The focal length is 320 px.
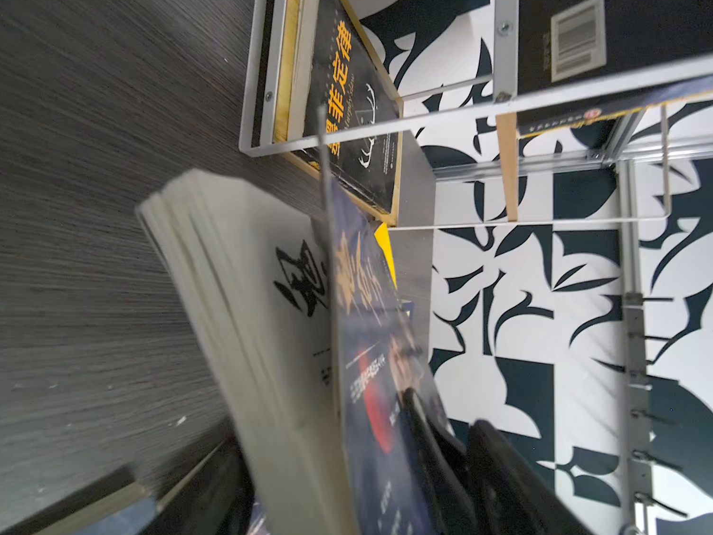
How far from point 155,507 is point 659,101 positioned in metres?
0.366

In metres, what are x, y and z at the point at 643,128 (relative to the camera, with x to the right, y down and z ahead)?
(0.625, -0.284, 0.674)

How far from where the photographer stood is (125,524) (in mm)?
178

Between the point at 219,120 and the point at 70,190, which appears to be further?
the point at 219,120

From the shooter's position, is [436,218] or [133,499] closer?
[133,499]

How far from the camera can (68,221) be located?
0.543ft

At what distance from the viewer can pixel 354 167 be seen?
336mm

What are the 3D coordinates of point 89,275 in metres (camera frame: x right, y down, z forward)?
(-0.144, 0.004, 0.174)

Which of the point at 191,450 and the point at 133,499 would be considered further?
the point at 191,450

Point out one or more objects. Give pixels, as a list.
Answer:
- fanned pages (238,307)

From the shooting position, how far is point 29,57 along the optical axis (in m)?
0.151

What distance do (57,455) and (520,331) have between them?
0.856 meters

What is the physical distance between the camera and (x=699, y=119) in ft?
2.081

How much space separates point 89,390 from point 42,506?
0.050m

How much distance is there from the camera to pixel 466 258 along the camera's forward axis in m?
0.888

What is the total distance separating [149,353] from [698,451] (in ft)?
3.157

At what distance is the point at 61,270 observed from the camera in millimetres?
164

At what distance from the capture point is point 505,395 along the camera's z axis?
80.2 cm
